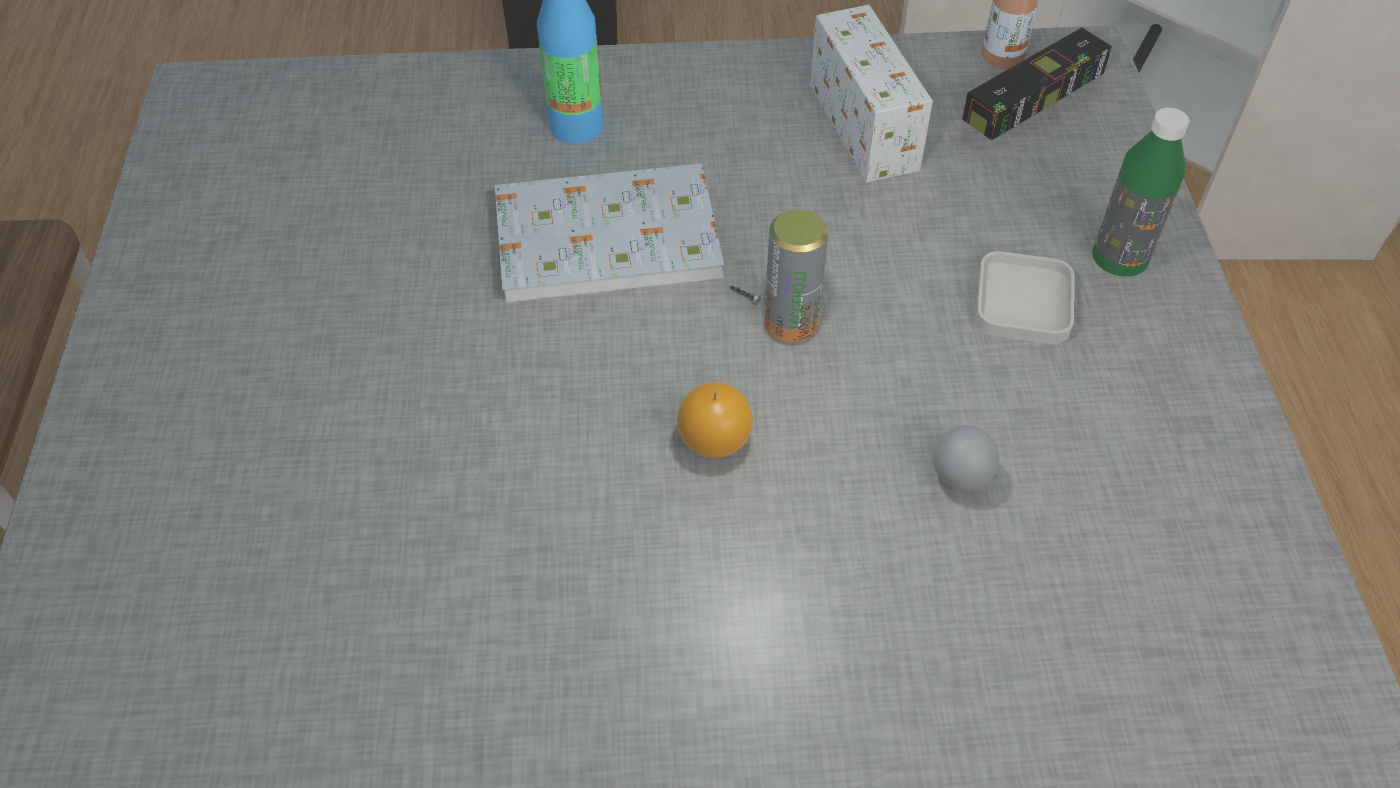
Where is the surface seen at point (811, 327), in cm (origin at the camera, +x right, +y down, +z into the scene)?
(10.6, -6.3, 120.5)

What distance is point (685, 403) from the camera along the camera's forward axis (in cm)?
111.0

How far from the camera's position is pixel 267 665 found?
1.015 m

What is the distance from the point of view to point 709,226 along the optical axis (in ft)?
4.227

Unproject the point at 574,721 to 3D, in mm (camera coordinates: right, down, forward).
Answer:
(-98, 255, 986)

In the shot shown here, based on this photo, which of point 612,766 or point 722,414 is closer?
point 612,766

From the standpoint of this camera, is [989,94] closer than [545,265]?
No

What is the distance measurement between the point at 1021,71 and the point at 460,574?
32.72 inches

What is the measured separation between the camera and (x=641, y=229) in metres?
1.286

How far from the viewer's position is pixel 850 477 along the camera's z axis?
3.690ft

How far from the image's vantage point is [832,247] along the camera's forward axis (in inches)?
51.07

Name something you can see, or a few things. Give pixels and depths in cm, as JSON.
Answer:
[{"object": "box", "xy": [869, 93], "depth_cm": 129.7}, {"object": "tray", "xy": [1025, 297], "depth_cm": 125.1}]

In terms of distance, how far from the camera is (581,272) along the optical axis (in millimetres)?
1250

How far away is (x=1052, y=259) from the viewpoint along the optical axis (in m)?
1.264

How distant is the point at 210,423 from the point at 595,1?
1596 mm

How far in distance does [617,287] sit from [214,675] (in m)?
0.516

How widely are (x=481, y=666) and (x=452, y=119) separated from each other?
26.48 inches
